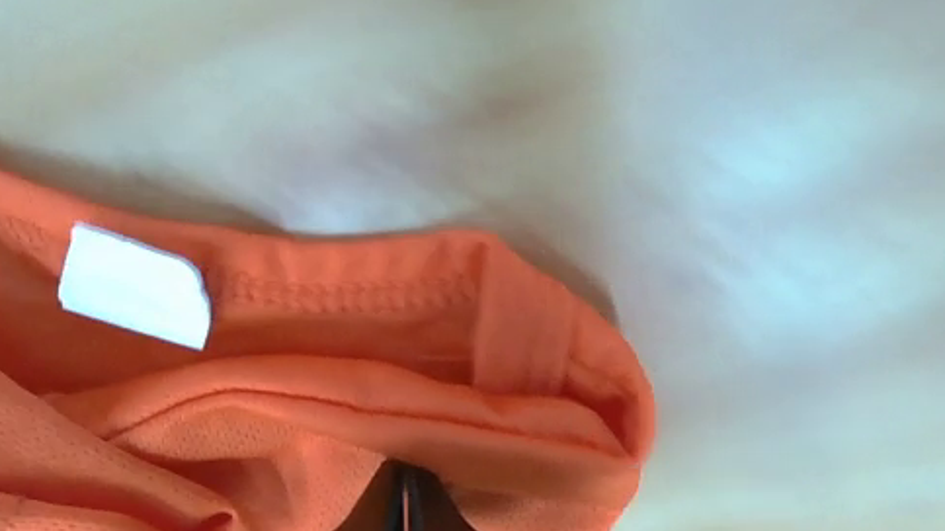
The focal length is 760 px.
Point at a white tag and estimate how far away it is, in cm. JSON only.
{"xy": [131, 285], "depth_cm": 13.2}
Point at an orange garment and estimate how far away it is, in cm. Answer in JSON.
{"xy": [4, 451], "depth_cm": 13.5}
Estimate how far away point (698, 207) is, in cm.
11.8
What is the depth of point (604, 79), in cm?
11.1
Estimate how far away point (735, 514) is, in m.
0.144
